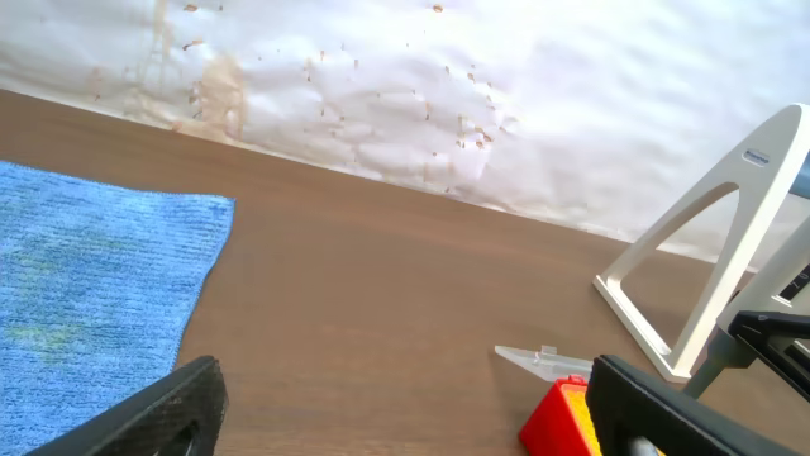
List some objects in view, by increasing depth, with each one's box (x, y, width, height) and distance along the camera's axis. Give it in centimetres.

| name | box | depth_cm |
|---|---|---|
| red and yellow box | [519, 375, 82, 81] | 26.5 |
| blue cloth | [0, 162, 234, 293] | 29.8 |
| white plastic stand | [594, 104, 216, 279] | 38.0 |
| clear plastic piece | [495, 346, 97, 35] | 38.4 |

